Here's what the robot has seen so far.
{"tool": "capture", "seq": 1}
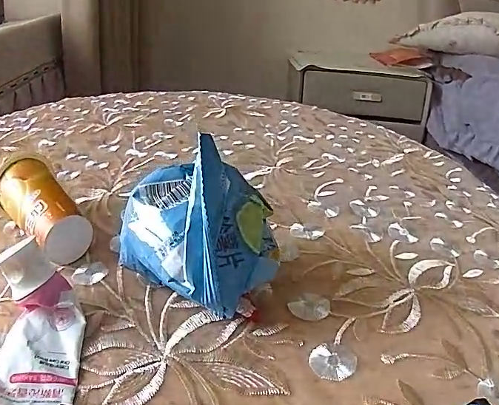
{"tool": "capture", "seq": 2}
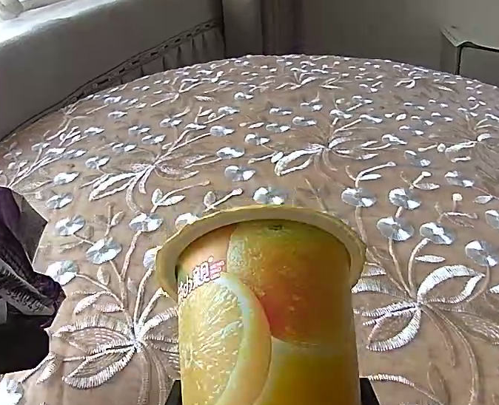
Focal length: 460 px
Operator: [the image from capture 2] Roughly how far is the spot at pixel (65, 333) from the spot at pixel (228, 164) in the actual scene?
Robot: About 7.8 in
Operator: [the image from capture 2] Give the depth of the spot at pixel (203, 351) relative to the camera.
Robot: About 3.6 in
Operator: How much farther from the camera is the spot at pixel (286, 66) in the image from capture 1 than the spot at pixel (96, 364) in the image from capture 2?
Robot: 62.8 in
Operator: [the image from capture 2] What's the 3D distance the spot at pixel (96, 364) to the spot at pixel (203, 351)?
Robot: About 5.8 in
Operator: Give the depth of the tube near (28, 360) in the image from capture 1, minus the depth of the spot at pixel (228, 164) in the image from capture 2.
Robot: -7.0 in
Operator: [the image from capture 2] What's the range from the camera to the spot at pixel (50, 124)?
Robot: About 21.4 in
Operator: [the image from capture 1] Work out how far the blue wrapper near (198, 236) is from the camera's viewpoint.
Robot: About 8.6 in
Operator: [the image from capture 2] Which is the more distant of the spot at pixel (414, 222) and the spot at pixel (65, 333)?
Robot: The spot at pixel (414, 222)
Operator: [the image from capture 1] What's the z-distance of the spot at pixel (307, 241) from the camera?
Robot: About 12.3 in
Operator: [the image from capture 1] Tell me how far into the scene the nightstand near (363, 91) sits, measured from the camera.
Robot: About 59.5 in
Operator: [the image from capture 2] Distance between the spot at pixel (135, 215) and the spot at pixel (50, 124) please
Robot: About 11.7 in
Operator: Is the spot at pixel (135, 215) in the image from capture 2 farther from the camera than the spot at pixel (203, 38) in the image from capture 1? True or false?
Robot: False
